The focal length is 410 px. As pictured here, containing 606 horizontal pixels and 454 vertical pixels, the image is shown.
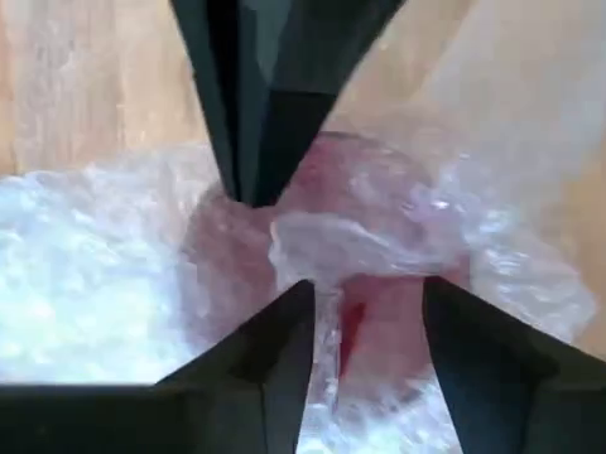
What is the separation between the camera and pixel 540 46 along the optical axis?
211 mm

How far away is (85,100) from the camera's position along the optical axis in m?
0.259

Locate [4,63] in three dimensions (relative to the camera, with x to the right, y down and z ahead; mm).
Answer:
(-187, -103, 272)

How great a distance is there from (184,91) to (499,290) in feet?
0.682

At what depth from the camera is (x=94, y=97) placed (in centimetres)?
25.8

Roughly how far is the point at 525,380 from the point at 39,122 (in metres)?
0.296

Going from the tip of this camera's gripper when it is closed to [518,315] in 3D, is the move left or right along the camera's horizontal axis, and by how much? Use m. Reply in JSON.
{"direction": "right", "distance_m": 0.089}

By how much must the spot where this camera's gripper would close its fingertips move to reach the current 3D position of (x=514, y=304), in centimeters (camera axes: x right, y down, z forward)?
(8.7, 2.0, 9.0)

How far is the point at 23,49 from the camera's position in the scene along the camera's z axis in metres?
0.270

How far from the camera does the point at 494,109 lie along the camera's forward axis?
0.697 ft

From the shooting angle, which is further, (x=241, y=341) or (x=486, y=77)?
(x=486, y=77)

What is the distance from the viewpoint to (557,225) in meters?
0.202

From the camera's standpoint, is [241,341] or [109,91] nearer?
[241,341]

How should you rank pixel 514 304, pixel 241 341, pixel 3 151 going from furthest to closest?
pixel 3 151 → pixel 514 304 → pixel 241 341

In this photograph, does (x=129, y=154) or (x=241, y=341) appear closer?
(x=241, y=341)

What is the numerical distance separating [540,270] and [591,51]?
0.399ft

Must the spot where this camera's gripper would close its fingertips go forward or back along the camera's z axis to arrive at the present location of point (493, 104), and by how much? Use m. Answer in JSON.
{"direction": "forward", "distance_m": 0.105}

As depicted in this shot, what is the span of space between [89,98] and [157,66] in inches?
1.85

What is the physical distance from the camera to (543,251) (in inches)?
7.93

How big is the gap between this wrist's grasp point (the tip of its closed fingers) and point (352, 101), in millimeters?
150

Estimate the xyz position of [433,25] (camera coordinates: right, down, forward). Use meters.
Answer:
(0.073, -0.112, 0.223)

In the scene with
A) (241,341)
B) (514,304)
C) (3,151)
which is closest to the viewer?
(241,341)

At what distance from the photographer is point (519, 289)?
0.198m

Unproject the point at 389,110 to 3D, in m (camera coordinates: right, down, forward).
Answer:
(0.048, -0.064, 0.223)

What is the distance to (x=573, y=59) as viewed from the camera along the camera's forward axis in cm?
20.7

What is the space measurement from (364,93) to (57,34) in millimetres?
196

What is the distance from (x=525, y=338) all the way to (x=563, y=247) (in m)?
0.165
